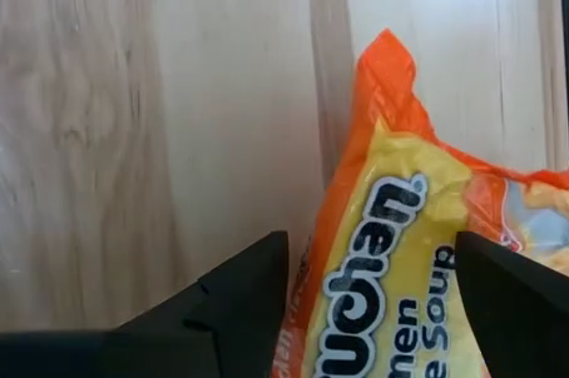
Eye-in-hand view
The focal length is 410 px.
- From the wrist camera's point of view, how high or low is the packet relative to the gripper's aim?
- It's 1.2 cm down.
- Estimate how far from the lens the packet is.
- Its depth is about 9.4 cm.
